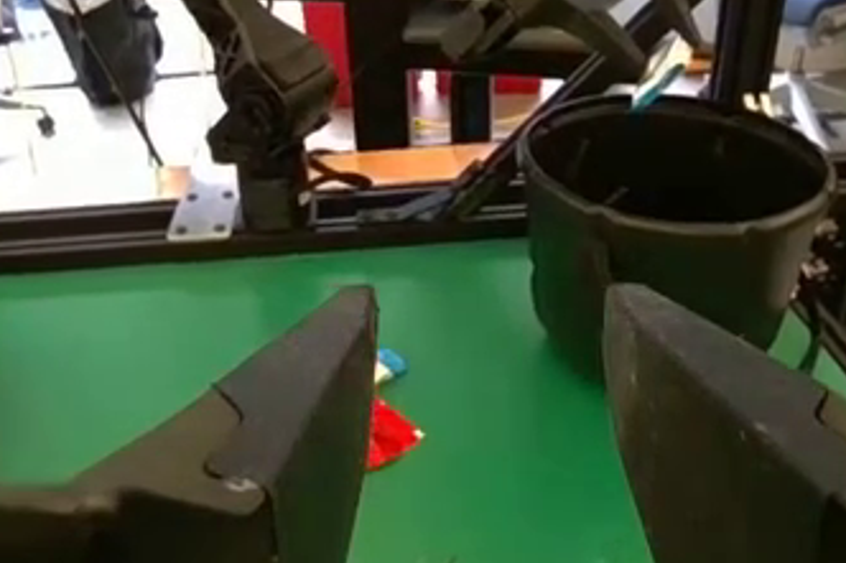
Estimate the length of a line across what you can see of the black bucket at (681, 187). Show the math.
Actual span ≈ 15.3 cm
Edge pixels: (530, 242), (822, 218)
Span in the image = √((822 − 530)² + (242 − 218)²) = 293 px
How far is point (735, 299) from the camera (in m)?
0.43
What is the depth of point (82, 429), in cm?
49.0
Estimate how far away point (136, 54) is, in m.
3.11
